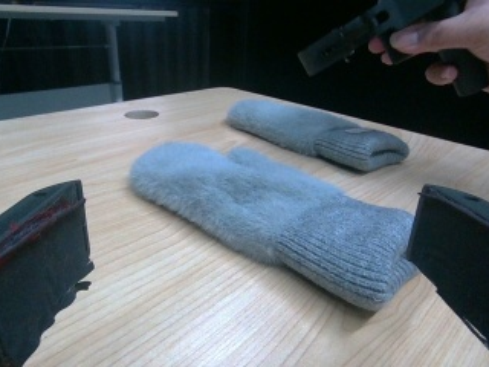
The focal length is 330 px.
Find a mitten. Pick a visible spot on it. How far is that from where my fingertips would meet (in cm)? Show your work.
Where the fingertips would meet: at (245, 205), depth ~ 11.4 cm
Mitten: at (280, 216), depth ~ 20.8 cm
Forward = object depth - fingertip depth = 20.8 - 11.4 = 9.4 cm
Right of the fingertips ~ 3.0 cm
Down from the fingertips ~ 1.3 cm
Straight-line distance = sqrt(forward**2 + right**2 + down**2) = sqrt(9.4**2 + 3.0**2 + 1.3**2) = 10.0 cm
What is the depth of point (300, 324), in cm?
16.1
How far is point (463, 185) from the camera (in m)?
0.31
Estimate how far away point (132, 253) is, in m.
0.21
